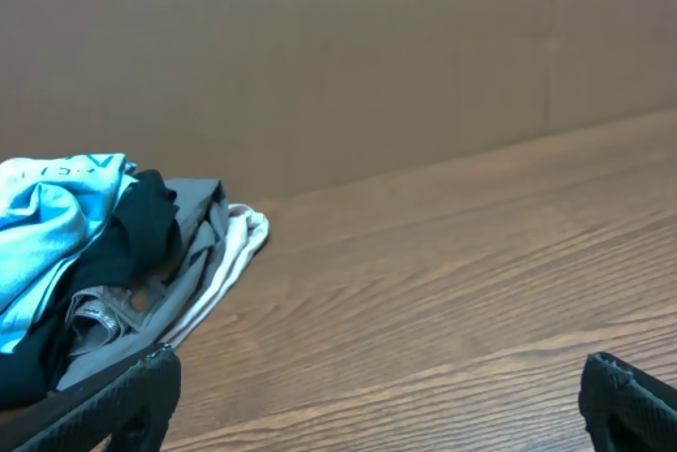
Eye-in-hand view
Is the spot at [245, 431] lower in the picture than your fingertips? Yes.
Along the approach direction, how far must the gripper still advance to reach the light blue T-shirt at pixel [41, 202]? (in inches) To be level with the light blue T-shirt, the gripper must still advance 8.3 in.
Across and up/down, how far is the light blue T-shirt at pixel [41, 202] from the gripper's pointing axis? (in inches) To center the light blue T-shirt at pixel [41, 202] on the tool axis, the gripper moves 9.9 in left and 2.1 in down.
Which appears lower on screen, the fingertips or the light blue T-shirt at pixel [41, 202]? The fingertips are lower in the photo.
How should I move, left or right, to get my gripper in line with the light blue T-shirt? Aligning the TCP with the light blue T-shirt requires a shift to the left.
